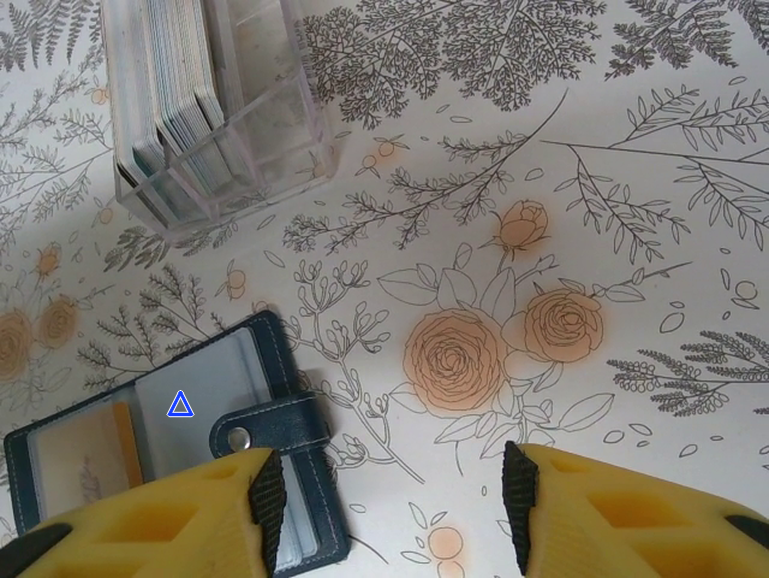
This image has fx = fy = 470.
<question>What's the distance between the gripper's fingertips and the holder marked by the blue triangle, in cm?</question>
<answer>15.4 centimetres</answer>
